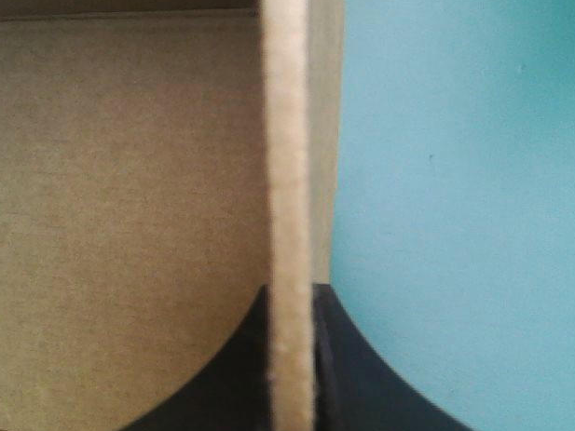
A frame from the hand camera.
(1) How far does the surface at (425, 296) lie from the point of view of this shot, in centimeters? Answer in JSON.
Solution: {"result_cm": 28.9}
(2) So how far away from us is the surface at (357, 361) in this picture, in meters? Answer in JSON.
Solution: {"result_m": 0.083}
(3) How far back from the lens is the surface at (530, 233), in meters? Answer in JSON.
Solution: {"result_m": 0.289}
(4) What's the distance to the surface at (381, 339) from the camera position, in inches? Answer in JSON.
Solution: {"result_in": 11.3}
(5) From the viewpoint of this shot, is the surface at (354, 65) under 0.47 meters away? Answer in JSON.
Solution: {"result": true}
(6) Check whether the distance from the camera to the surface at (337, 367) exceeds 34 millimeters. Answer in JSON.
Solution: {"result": true}
